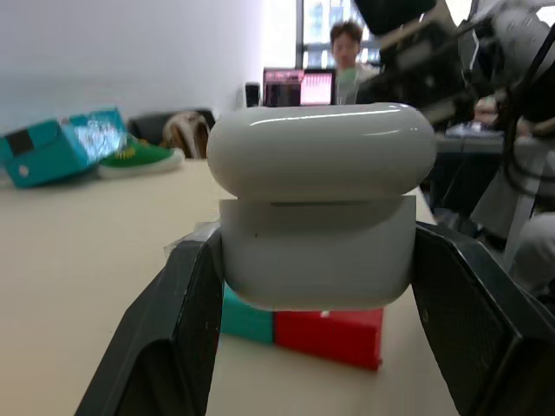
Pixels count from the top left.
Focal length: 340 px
What's the depth to the spot at pixel (270, 256)? Tell me briefly.
The camera is separated from the spot at pixel (270, 256) by 3.4 in.
More than 4 in between the camera and the spot at pixel (489, 84)? Return a boolean.
true
The spot at pixel (366, 240) and the spot at pixel (381, 179): distance? Tell me briefly.
Straight-line distance, the spot at pixel (366, 240) to the spot at pixel (381, 179): 0.7 in.
